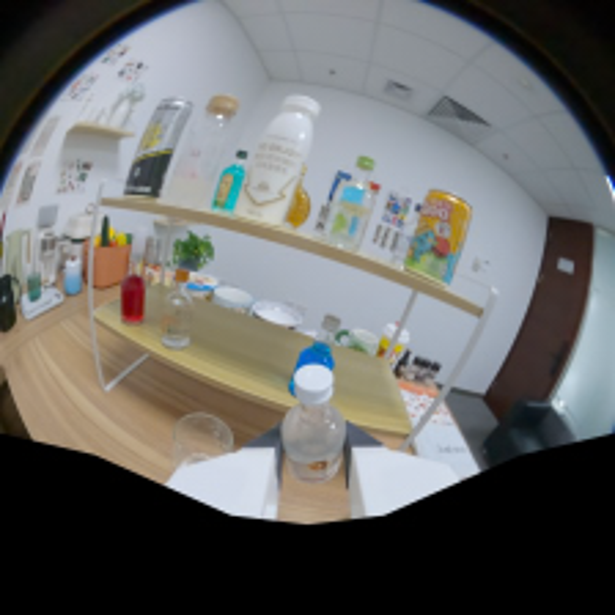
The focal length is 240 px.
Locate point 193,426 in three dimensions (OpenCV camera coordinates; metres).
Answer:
(-0.122, 0.126, 0.214)

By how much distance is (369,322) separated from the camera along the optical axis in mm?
2118

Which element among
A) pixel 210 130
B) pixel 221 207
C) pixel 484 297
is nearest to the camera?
pixel 210 130

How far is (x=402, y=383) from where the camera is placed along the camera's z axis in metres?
0.686

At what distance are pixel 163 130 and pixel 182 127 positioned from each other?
0.109 ft

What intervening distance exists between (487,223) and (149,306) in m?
2.586

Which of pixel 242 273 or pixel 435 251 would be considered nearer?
pixel 435 251

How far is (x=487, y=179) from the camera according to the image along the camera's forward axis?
1.586m

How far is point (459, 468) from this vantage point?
345 millimetres

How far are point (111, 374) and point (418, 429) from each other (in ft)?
1.723

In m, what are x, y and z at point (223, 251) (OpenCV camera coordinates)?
(-0.762, -0.528, 2.046)

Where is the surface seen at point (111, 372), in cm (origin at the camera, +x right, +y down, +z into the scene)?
(-38.9, 12.5, 34.0)

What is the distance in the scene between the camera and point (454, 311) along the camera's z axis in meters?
2.008

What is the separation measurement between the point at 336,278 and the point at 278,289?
1.687 feet

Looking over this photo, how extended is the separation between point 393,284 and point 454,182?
1169mm

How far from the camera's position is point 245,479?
0.071 meters

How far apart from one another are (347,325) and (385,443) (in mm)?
1735

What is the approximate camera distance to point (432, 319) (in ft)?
6.737

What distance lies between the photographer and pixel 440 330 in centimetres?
207.5

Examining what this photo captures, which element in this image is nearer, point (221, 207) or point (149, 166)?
point (149, 166)

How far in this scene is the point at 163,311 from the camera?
0.248 meters

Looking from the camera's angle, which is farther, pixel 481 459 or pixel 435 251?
pixel 481 459

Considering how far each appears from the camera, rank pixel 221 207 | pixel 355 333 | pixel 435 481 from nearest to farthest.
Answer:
pixel 435 481 < pixel 221 207 < pixel 355 333
